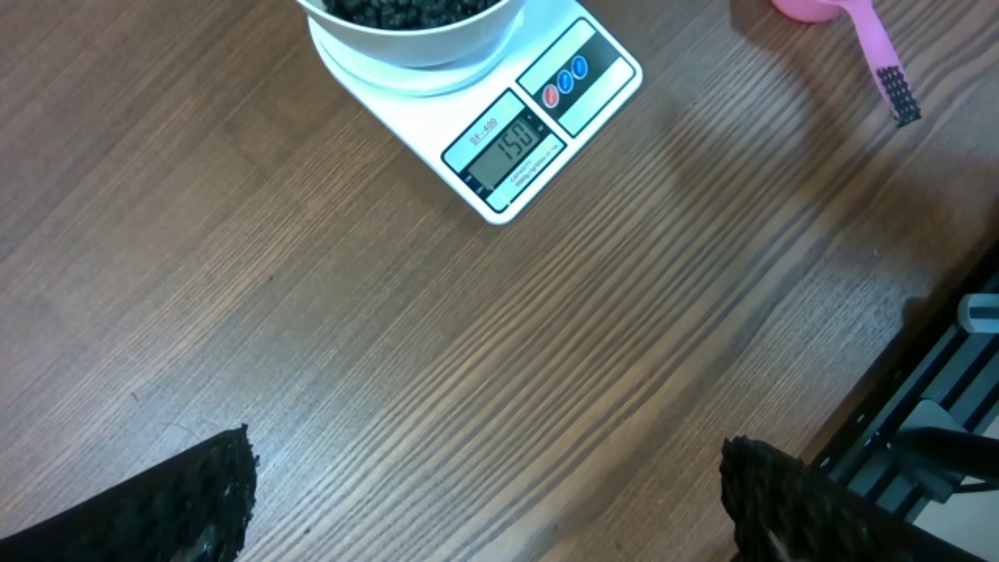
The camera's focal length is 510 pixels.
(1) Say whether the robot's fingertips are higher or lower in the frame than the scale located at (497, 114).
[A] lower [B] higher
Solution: A
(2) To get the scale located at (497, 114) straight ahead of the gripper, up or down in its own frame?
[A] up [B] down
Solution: A
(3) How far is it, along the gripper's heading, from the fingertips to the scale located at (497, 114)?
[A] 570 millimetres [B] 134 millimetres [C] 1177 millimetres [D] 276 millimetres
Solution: D
